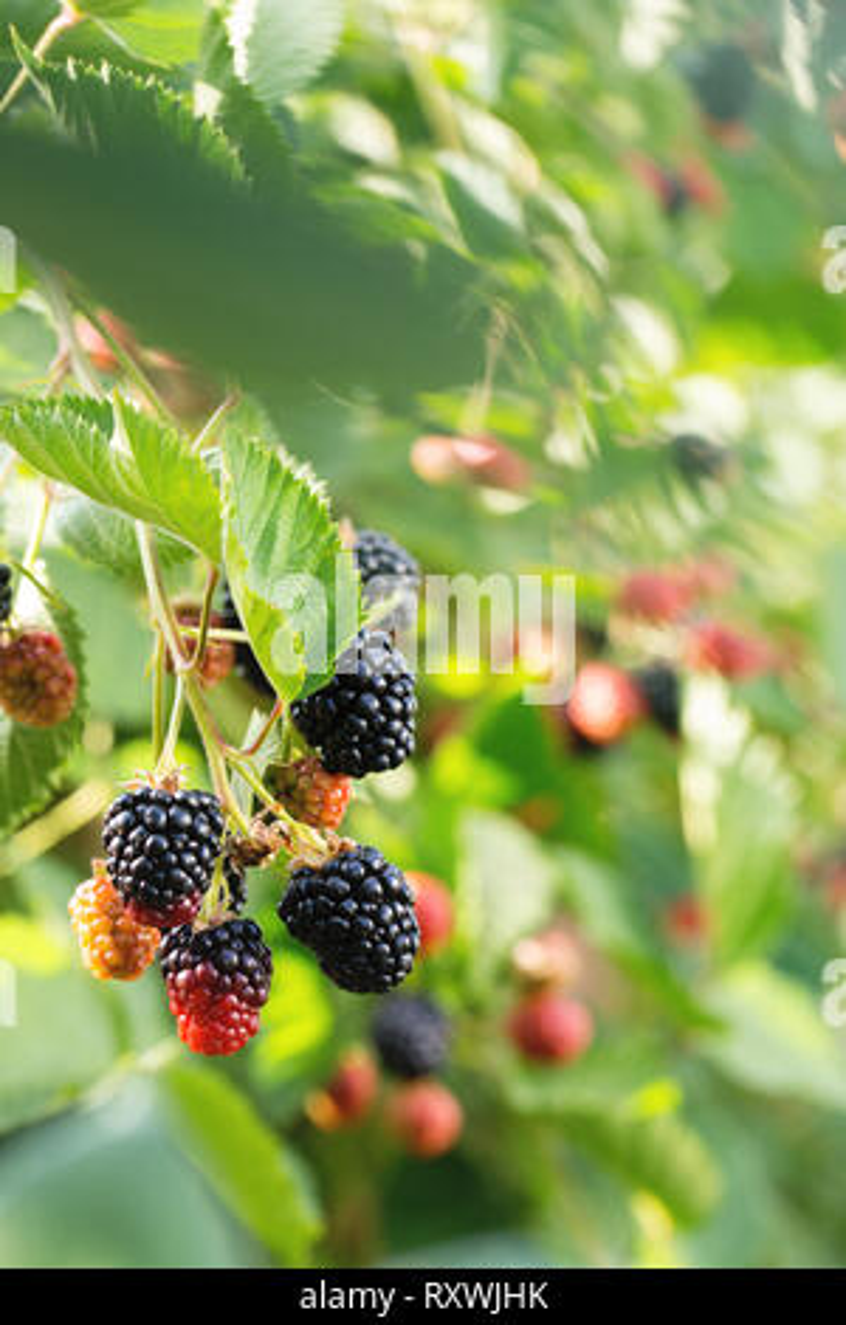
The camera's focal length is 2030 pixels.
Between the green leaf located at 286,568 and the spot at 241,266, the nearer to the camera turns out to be the spot at 241,266.
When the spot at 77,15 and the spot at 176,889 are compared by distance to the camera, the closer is the spot at 176,889.
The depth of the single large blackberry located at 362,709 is 0.334 m.
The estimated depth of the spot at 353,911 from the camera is 0.333 m.
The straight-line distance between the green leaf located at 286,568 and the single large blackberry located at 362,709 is 0.029 m.
